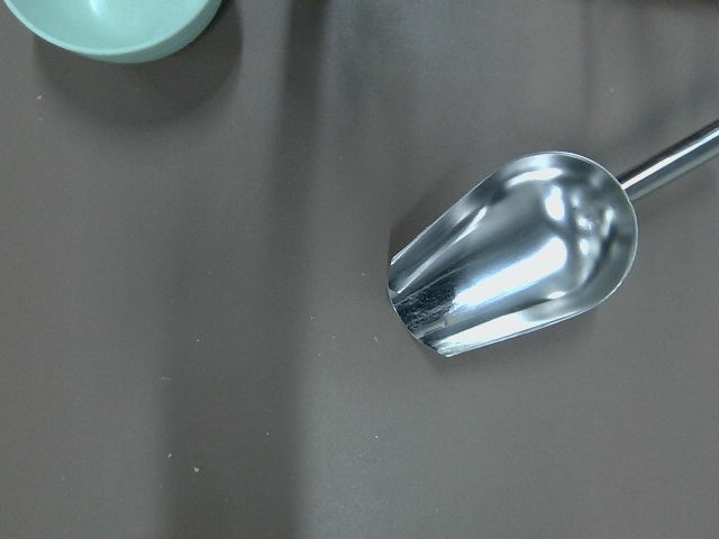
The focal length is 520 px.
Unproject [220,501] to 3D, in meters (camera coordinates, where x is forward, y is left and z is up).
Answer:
(0.333, 0.090, -0.150)

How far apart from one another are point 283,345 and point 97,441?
0.441ft

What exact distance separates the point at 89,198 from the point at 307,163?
5.61 inches

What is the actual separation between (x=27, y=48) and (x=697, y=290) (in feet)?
1.520

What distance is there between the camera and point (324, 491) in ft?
1.093

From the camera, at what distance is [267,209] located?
336mm

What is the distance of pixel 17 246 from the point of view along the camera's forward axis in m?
0.335

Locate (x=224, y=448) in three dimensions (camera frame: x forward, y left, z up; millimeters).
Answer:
(333, 88, -116)

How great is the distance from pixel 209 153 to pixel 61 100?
0.103 m

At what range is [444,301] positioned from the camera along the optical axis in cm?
32.3

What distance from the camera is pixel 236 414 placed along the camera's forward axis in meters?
0.334

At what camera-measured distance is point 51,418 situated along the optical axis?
33.3 centimetres

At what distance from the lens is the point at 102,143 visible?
1.103 feet

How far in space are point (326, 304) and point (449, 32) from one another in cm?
19.5

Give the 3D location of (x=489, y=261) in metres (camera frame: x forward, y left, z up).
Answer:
(0.318, -0.078, 0.004)

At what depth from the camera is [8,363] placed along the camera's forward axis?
1.093 feet

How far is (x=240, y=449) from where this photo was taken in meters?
0.333

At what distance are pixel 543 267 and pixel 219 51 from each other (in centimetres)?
24.8
